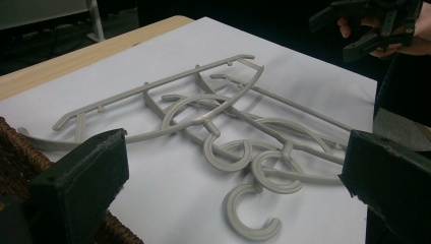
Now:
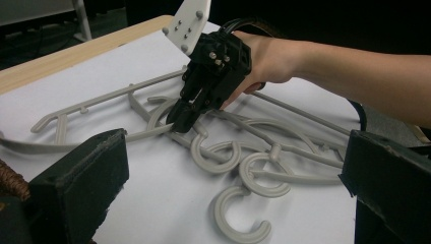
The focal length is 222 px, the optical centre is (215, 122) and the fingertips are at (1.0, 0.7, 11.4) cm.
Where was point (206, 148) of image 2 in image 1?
[219, 147]
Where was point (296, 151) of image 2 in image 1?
[307, 150]
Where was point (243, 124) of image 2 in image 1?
[255, 123]
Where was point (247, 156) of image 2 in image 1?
[259, 154]
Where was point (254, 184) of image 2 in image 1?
[267, 181]
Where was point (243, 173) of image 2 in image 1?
[255, 170]
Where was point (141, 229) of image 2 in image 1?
[156, 221]
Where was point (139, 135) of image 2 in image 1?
[153, 134]
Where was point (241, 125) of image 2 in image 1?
[253, 124]
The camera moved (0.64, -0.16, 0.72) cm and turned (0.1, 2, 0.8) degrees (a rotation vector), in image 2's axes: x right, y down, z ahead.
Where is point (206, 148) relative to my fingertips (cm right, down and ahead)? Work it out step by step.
Match in image 1: (219, 147)
Lens distortion: small
Without the rotation = (219, 147) rotated by (-0.1, -2, -0.8) degrees = (212, 147)
Shift in x = 212 − 206 = 6 px, too small to triangulate
Estimated depth ≈ 30.2 cm
Right of the camera = (x − centre x) × depth ÷ focal length = (206 − 215) × 30.2 ÷ 222 = -1.2 cm
Down from the camera = (y − centre y) × depth ÷ focal length = (148 − 122) × 30.2 ÷ 222 = 3.5 cm
From the fingertips = (right, down, depth) − fingertips = (-1.2, 3.5, 30.2) − (1.0, 0.7, 11.4) = (-2.2, 2.8, 18.8) cm
Would closing now pinch that exact spot? no
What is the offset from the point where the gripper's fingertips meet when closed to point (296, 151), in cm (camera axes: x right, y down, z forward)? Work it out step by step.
Match in image 1: (307, 150)
Lens distortion: small
Without the rotation = (307, 150) rotated by (-0.1, -2, -0.8) degrees = (298, 149)
Shift in x = 298 − 296 = 2 px, too small to triangulate
Estimated depth ≈ 32.8 cm
Right of the camera = (x − centre x) × depth ÷ focal length = (296 − 215) × 32.8 ÷ 222 = 12.0 cm
Down from the camera = (y − centre y) × depth ÷ focal length = (151 − 122) × 32.8 ÷ 222 = 4.3 cm
From the fingertips = (right, down, depth) − fingertips = (12.0, 4.3, 32.8) − (1.0, 0.7, 11.4) = (11.0, 3.6, 21.4) cm
Would closing now pinch that exact spot? no
